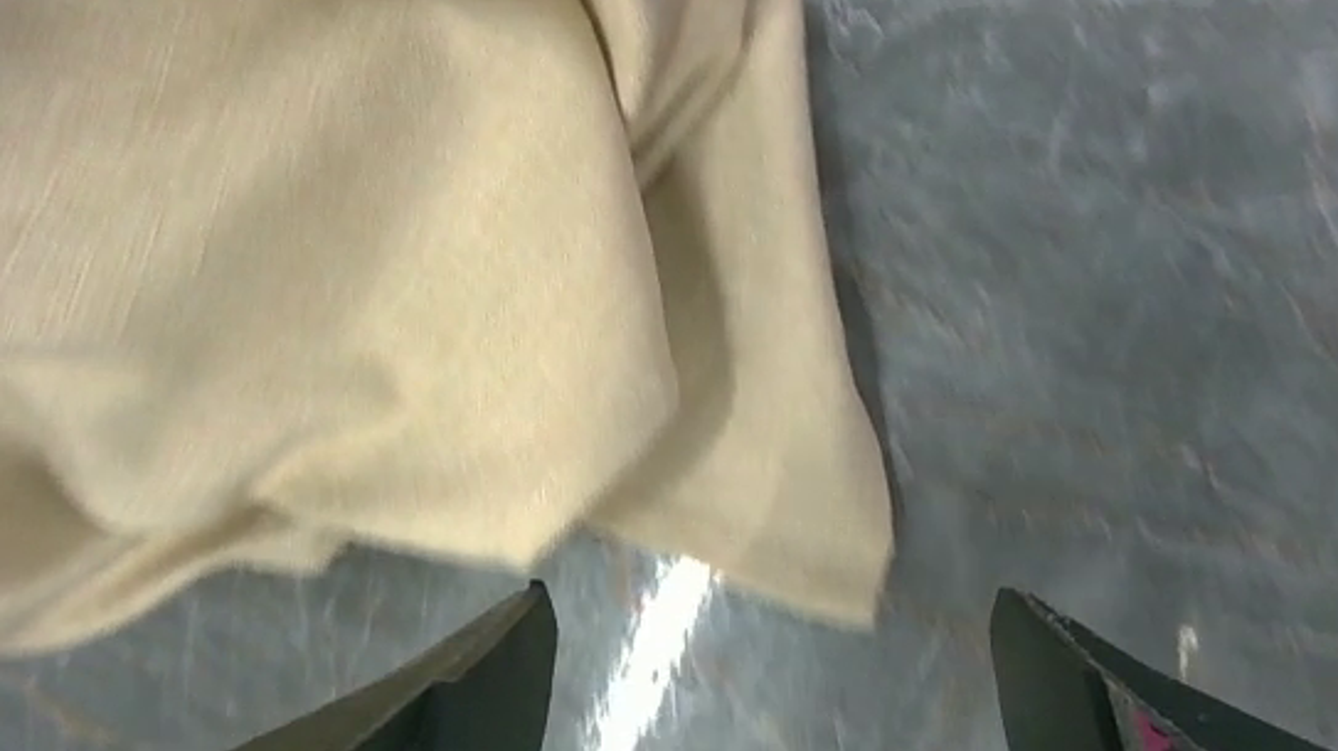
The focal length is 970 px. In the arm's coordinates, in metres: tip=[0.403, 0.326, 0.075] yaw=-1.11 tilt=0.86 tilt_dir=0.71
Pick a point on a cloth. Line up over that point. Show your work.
Cloth: pixel (412, 240)
Where the gripper would land: (842, 575)
Offset right in the image ≈ -0.080 m
Offset up in the image ≈ 0.068 m
Image right, in the arm's axes = (cos(yaw), sin(yaw)) = (cos(-1.11), sin(-1.11)) = (0.445, -0.896)
Image up, in the arm's axes = (-sin(yaw), cos(yaw)) = (0.896, 0.445)
Move = offset right × image right + offset up × image up = -0.080 × (0.445, -0.896) + 0.068 × (0.896, 0.445) = (0.025, 0.102) m
Goal = tip + move = (0.403, 0.326) + (0.025, 0.102) = (0.428, 0.428) m
Distance to move = √(0.025² + 0.102²) = 0.105 m
Lined up before the move (within 0.02 m)? 0.105 ≥ 0.02, so no
